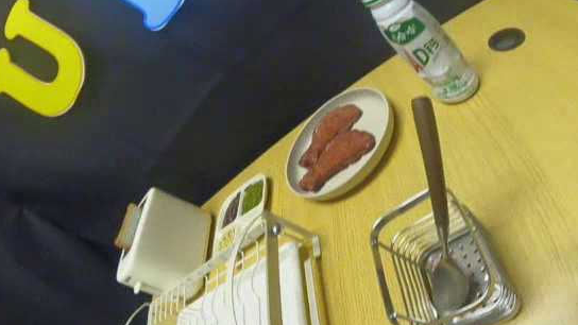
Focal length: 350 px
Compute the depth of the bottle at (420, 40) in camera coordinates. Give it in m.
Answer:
The bottle at (420, 40) appears at a camera distance of 0.338 m.
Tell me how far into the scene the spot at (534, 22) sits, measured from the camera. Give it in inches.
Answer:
The distance between the lens and the spot at (534, 22) is 15.0 in.
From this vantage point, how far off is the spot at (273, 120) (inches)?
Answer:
The spot at (273, 120) is at a depth of 29.7 in.
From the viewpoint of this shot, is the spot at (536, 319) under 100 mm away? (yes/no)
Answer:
no
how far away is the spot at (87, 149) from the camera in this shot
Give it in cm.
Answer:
The estimated depth of the spot at (87, 149) from the camera is 79.6 cm.
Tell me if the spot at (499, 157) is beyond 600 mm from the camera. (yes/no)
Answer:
no
